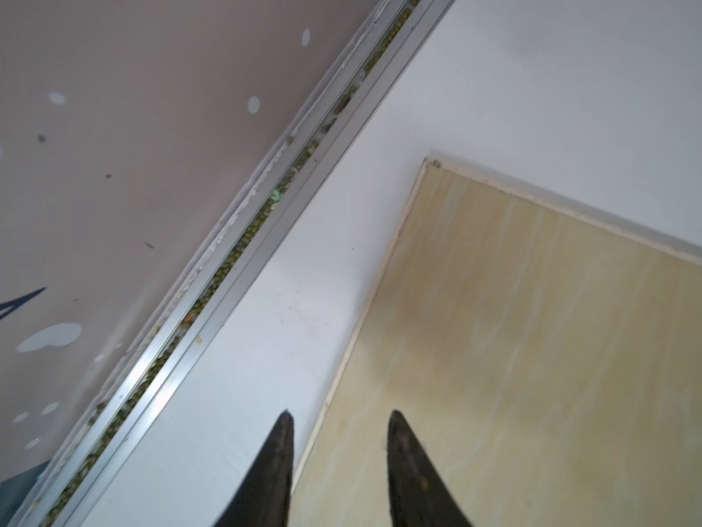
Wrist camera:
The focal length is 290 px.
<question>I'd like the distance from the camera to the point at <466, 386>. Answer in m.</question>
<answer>~0.136 meters</answer>
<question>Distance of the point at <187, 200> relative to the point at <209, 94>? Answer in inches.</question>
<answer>~2.3 inches</answer>
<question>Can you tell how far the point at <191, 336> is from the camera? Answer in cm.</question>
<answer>~20.7 centimeters</answer>
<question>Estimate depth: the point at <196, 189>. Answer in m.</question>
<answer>~0.175 meters</answer>
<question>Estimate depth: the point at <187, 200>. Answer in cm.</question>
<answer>~17.3 centimeters</answer>
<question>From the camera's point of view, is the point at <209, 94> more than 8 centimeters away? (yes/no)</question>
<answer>yes</answer>
